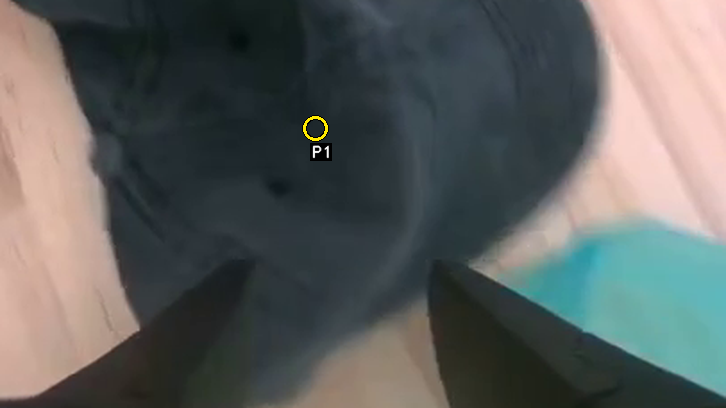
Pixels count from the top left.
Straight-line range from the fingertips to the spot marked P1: 9.8 cm.
